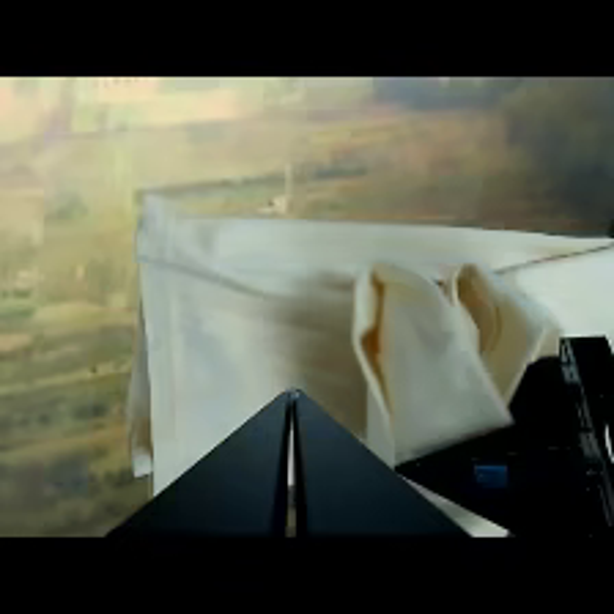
Q: Distance of the spot at x=434, y=97 from the lens? Tell me briefly.
A: Roughly 0.393 m from the viewpoint.
Q: So how far away from us is the spot at x=533, y=201 in this picture? Answer in a sentence.
A: It's 0.425 m away.
Q: Determine whether the spot at x=450, y=168 is positioned at a distance of less than 0.32 m from the camera.
A: Nope.
Q: Tell me how far into the scene the spot at x=80, y=412 sits, measured from the camera. Answer in a sentence.
A: It's 0.375 m away.
Q: Where along the depth axis is the spot at x=409, y=163, counting from the camera? Tell me briefly.
A: Depth: 0.397 m.
